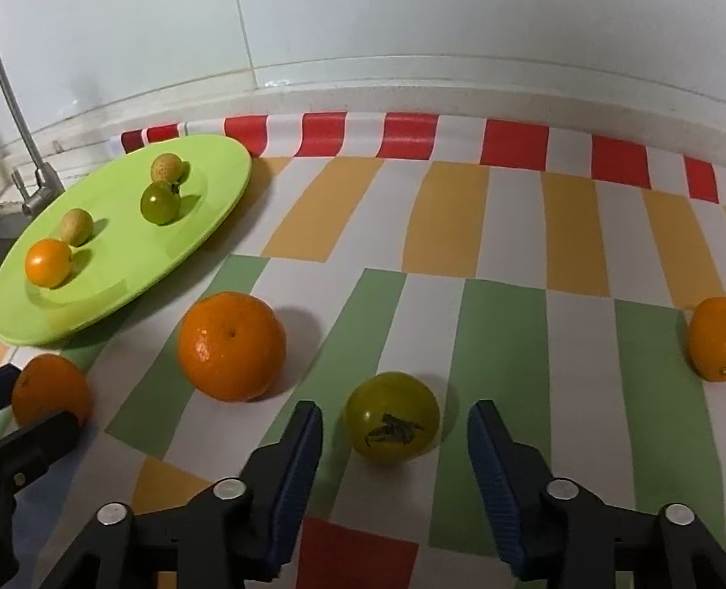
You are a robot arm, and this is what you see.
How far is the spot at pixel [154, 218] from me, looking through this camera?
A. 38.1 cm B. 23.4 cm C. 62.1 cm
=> B
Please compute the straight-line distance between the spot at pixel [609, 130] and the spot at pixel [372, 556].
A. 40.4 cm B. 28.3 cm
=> B
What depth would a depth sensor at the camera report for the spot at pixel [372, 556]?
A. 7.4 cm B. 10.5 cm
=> B
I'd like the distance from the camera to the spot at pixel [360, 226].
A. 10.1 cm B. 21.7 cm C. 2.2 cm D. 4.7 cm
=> B
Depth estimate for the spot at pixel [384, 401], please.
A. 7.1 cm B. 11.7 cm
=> B
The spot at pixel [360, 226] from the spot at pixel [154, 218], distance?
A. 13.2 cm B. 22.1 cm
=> A
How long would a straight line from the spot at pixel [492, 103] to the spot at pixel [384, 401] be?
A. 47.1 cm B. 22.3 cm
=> B
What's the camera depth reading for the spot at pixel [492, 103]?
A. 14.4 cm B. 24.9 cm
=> B
